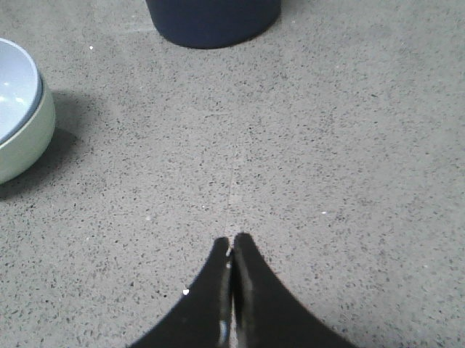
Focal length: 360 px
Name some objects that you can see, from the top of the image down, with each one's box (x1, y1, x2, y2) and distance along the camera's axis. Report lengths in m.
1. dark navy pot: [146, 0, 281, 49], 0.376 m
2. light green bowl: [0, 76, 55, 185], 0.280 m

